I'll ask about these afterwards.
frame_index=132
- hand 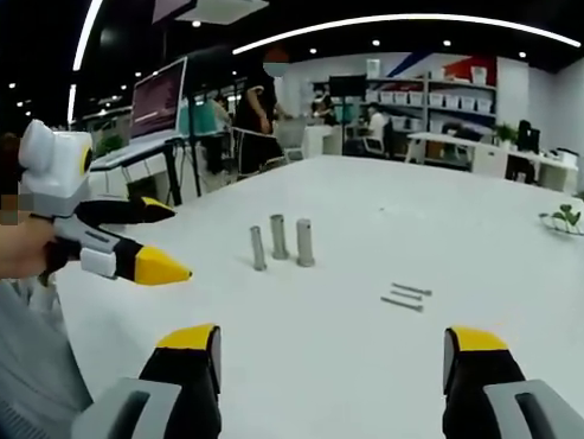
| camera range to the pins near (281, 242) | 359 millimeters |
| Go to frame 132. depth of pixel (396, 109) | 4754 millimeters |
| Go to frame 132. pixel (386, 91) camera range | 4756 millimeters |
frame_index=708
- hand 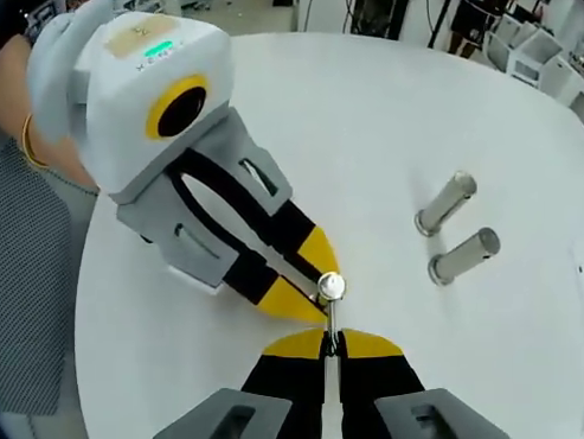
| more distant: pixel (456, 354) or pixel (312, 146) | pixel (312, 146) |
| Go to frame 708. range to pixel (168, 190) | 109 millimeters |
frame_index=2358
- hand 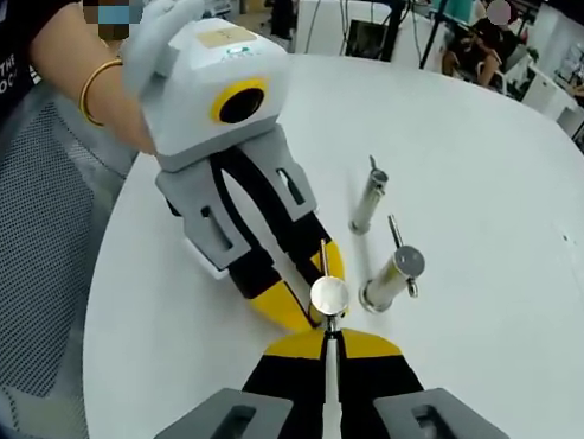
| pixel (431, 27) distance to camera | 1222 millimeters |
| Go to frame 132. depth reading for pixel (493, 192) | 599 millimeters |
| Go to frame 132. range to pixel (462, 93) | 3816 millimeters |
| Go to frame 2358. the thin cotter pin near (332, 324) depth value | 110 millimeters |
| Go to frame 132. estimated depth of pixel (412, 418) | 129 millimeters |
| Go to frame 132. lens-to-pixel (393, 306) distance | 253 millimeters |
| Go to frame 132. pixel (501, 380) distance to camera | 64 millimeters |
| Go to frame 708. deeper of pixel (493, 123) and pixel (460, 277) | pixel (493, 123) |
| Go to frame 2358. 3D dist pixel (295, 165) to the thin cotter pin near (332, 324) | 96 millimeters |
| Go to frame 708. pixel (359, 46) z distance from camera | 340 millimeters |
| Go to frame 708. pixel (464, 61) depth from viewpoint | 358 millimeters |
